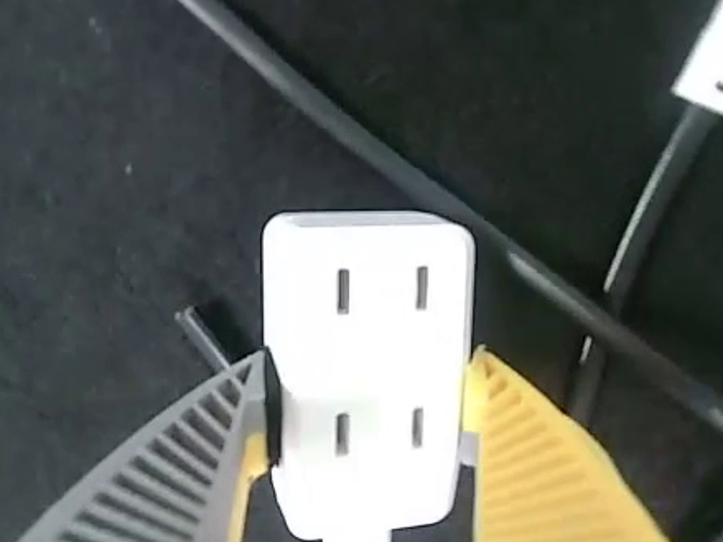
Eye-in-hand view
Input: What distance is the white outlet @ <368, 313> from the camera at in cm?
Output: about 10.7cm
Input: For this image, determine the depth of the spot at <177, 165>. Use cm.
Output: about 12.9cm
Input: Tell me the distance from the viewpoint to the spot at <331, 289>. Use cm.
Output: about 10.5cm
Input: Could you tell me how far apart the white outlet @ <368, 313> and the spot at <177, 165> really are in cm?
Output: about 4.7cm
Input: As seen in the photo, which lies farther from the camera: the spot at <22, 285> or the spot at <508, 404>?
Output: the spot at <22, 285>
Input: how far away is the spot at <142, 213> from the camera in this shot
Use cm.
Output: about 13.2cm
Input: distance camera the spot at <293, 53>
Use cm.
Output: about 12.2cm
